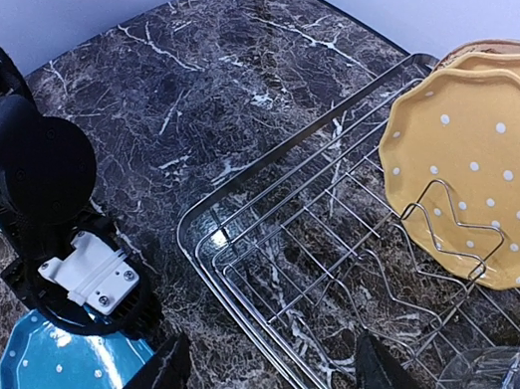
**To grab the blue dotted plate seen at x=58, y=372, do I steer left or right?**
left

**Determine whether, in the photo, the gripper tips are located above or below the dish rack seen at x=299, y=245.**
below

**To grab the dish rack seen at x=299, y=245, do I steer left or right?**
right

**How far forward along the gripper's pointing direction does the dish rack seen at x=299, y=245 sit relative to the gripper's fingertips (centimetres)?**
approx. 21.1 centimetres

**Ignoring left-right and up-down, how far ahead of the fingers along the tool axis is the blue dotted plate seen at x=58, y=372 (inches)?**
approx. 3.3 inches

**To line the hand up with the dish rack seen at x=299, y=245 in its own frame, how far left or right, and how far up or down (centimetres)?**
2.6 centimetres to the right, 11.5 centimetres down

